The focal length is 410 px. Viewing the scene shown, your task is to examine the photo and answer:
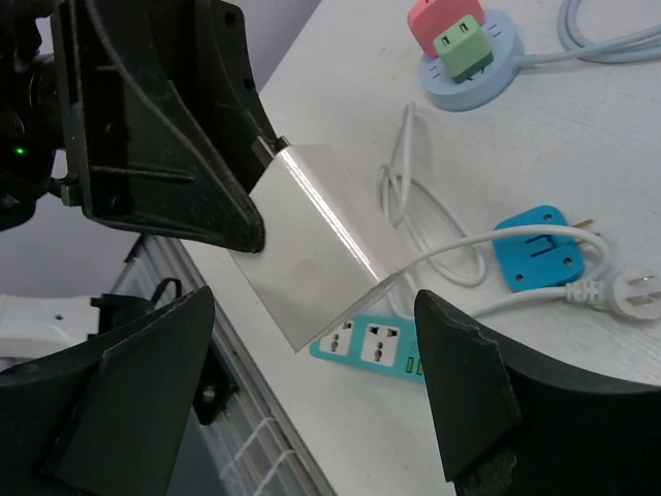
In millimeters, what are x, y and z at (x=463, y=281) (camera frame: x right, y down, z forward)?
(117, 24, 357)

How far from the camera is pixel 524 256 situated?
32.0 centimetres

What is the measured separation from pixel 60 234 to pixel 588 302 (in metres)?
0.76

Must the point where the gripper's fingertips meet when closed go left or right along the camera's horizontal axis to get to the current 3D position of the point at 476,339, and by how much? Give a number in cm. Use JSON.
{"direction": "right", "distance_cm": 4.2}

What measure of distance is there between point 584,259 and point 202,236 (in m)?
0.28

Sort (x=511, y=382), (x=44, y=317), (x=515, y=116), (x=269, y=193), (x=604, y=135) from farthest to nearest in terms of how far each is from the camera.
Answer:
(x=44, y=317) → (x=515, y=116) → (x=604, y=135) → (x=269, y=193) → (x=511, y=382)

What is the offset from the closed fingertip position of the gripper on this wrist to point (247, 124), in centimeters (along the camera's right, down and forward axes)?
(-3.1, -7.4, 2.9)

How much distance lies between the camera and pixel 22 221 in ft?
0.88

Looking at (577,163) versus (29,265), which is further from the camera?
(29,265)

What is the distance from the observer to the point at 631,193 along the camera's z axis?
30.2 centimetres

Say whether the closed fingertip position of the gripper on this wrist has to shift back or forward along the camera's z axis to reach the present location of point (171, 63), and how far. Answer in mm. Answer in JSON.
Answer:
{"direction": "forward", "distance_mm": 34}

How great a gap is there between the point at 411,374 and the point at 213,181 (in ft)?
0.82

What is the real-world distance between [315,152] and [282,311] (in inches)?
2.29

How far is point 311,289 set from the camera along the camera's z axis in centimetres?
13.7

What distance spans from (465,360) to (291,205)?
0.236 feet

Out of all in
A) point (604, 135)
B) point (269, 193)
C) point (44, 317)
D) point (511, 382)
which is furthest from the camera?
point (44, 317)

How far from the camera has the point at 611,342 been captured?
28.0cm

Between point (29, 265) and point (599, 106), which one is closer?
point (599, 106)

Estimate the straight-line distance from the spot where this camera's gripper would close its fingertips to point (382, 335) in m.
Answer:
0.22

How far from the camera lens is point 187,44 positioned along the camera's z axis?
0.19 m

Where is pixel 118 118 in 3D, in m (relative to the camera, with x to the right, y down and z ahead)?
(-0.087, -0.056, 0.164)

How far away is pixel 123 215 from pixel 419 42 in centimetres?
36.1

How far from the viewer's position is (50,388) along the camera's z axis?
0.06 meters

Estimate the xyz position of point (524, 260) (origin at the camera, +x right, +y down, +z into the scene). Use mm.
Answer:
(153, 5, 319)

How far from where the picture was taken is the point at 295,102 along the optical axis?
0.62 meters

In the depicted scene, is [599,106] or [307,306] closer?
[307,306]

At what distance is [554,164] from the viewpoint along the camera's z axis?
0.34 metres
